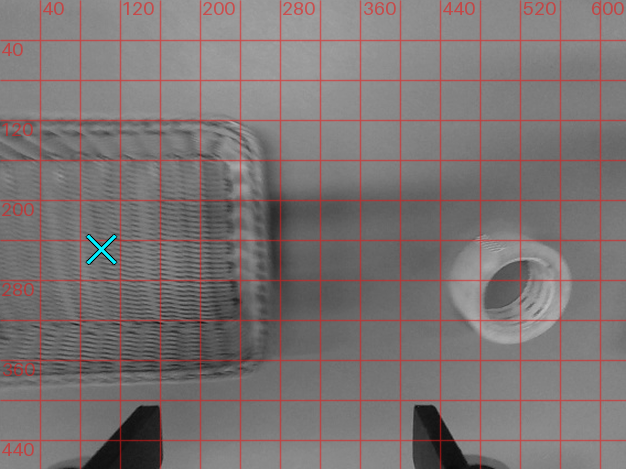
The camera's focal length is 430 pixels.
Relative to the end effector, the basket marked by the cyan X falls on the left.
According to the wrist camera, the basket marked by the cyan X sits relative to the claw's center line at 1.7 inches up.
